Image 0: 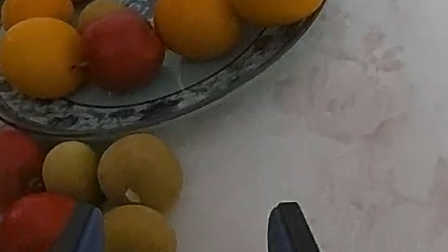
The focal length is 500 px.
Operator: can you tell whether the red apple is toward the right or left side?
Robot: left
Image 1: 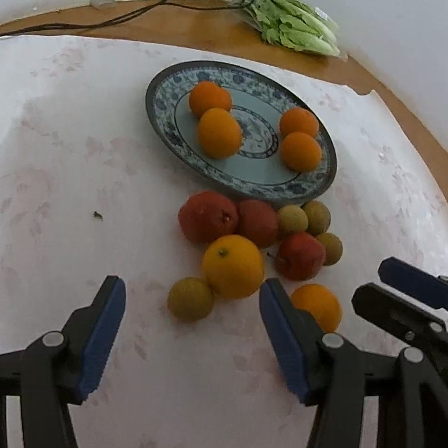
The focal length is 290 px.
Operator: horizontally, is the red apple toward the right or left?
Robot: right
